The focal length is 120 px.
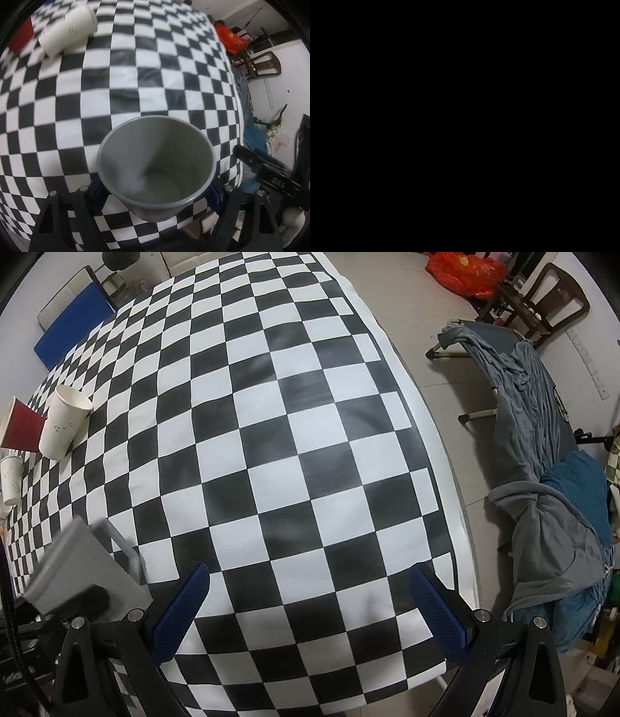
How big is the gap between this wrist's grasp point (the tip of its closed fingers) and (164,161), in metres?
0.012

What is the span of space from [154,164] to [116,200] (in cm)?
8.8

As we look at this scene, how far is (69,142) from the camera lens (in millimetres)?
130

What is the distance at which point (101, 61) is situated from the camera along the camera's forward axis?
0.146 m

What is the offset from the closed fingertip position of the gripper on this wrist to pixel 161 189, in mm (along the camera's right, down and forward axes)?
(7, 36, 5)

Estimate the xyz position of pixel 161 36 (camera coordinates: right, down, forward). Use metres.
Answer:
(0.011, -0.195, 0.187)

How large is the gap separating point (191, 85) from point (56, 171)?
10.70 inches

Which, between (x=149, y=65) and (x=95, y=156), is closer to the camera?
(x=95, y=156)

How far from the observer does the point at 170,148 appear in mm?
124

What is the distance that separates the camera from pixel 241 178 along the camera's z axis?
0.969 feet

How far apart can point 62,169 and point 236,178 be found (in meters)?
0.418

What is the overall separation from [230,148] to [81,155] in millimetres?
313

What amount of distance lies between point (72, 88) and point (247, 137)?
135.2cm

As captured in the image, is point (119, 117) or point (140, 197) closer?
point (140, 197)

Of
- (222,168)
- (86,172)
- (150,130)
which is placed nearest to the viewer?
(150,130)

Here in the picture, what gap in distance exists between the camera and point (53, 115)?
120 millimetres

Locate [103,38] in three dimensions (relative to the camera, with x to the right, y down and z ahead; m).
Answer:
(-0.091, -0.162, 0.143)

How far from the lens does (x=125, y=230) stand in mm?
153

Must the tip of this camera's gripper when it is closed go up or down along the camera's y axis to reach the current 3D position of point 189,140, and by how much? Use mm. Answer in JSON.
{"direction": "up", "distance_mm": 27}

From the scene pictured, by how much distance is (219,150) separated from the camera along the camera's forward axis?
0.240 metres

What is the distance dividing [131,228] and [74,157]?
0.157 metres

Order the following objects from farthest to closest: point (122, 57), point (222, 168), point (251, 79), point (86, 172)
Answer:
point (251, 79) > point (222, 168) > point (122, 57) > point (86, 172)

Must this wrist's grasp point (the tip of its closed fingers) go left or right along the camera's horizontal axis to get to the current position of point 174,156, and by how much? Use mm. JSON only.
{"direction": "right", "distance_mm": 20}

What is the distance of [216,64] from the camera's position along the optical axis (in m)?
0.252

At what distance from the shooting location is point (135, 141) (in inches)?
4.56

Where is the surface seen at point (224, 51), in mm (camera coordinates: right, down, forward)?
(228, -266, 279)
